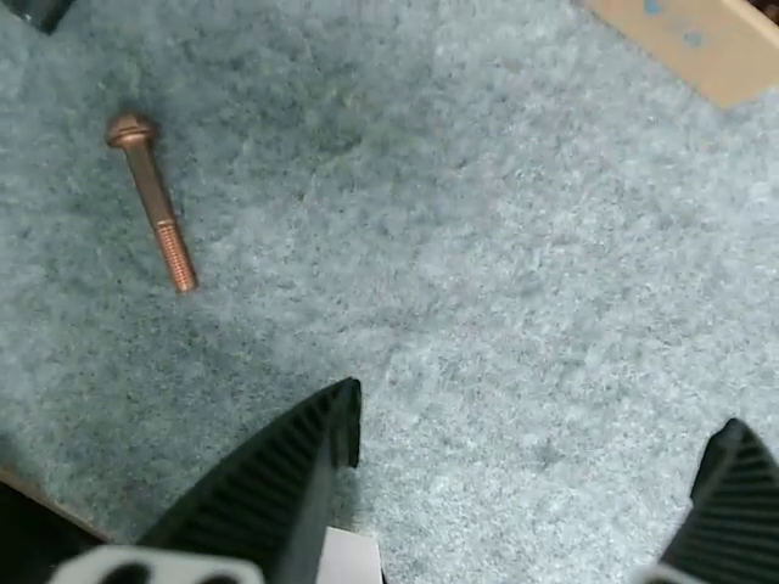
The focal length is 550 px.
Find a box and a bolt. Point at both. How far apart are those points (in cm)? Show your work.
Box: pixel (694, 37), depth ≈ 22.3 cm
Bolt: pixel (152, 201), depth ≈ 22.2 cm
Offset across the image ≈ 22.9 cm
Depth offset = 22.3 − 22.2 = 0.1 cm
Distance = √(offset across the image² + depth offset²) = √(22.9² + 0.1²) = 22.9 cm
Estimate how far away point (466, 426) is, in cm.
24.1
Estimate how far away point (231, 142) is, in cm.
22.9
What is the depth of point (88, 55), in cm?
22.3
